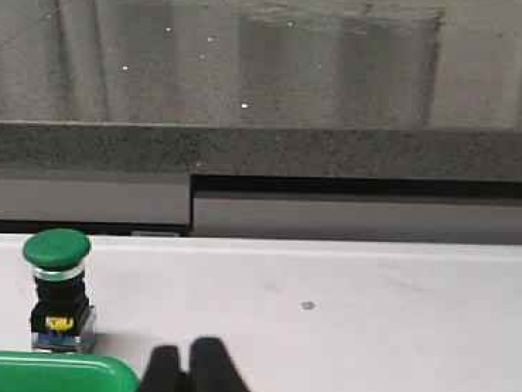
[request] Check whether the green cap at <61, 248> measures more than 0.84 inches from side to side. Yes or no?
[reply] Yes.
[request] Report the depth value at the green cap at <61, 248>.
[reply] 0.387 meters.
